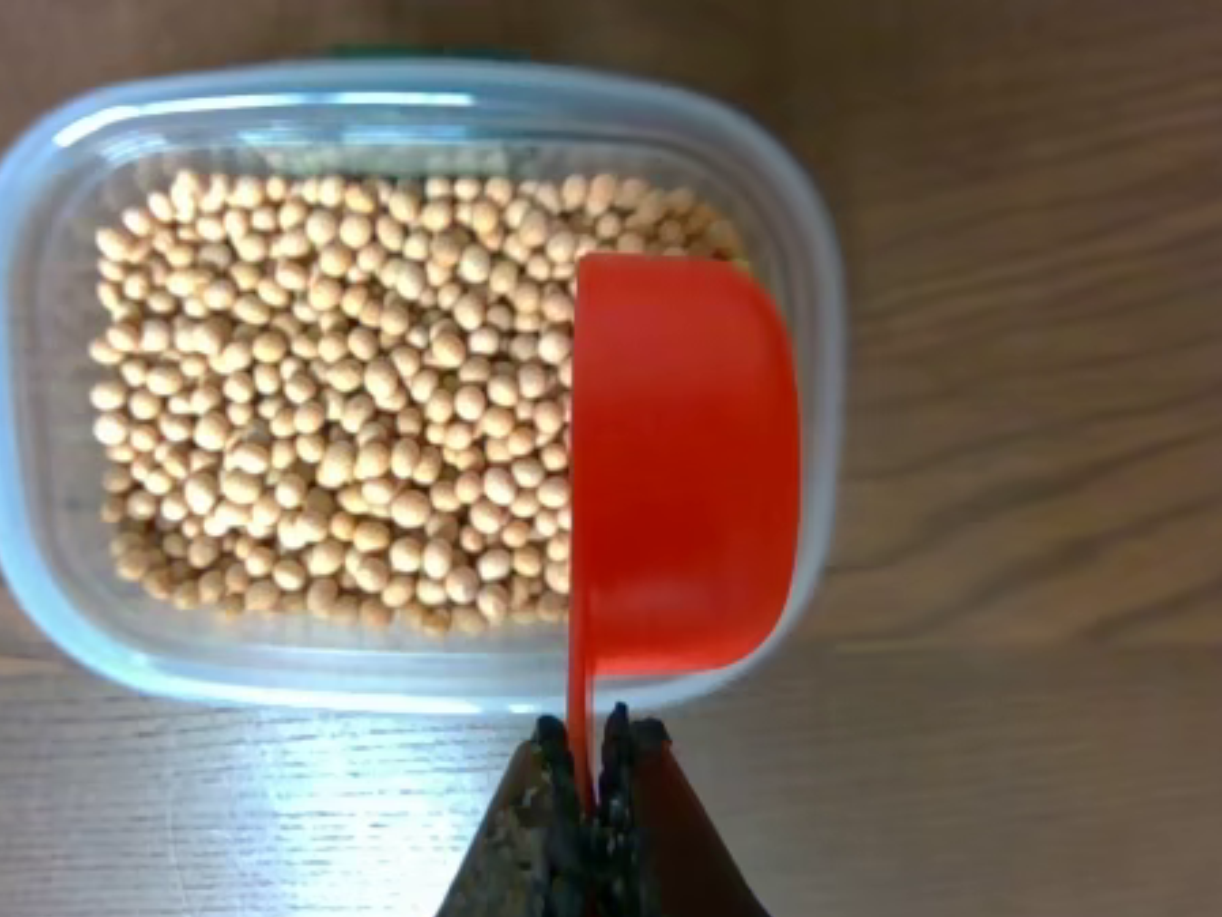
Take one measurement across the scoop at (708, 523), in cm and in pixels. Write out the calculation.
True span ≈ 2.5 cm
Edges: (575, 522), (796, 525)
Apparent span = √((796 − 575)² + (525 − 522)²) = 221 px
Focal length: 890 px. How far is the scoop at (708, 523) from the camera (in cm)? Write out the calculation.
Depth = focal length × true span / apparent span = 890 × 2.5 / 221 = 10.1 cm
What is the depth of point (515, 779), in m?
0.088
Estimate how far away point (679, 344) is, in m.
0.097
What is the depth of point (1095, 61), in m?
0.217
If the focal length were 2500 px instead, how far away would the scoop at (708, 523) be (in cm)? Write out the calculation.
Depth = focal length × true span / apparent span = 2500 × 2.5 / 221 = 28.3 cm
